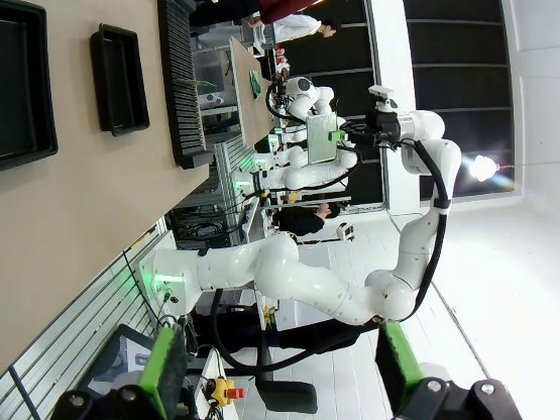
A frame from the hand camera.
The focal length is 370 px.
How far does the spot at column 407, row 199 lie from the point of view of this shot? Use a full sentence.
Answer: The photo places the spot at column 407, row 199 at a depth of 5.22 meters.
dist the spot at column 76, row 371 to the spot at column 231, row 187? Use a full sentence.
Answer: The segment joining the spot at column 76, row 371 and the spot at column 231, row 187 has a length of 1.44 meters.
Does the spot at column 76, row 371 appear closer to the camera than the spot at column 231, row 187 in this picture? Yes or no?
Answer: yes
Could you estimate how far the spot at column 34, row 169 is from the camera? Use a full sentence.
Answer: The range from the camera to the spot at column 34, row 169 is 0.37 meters.
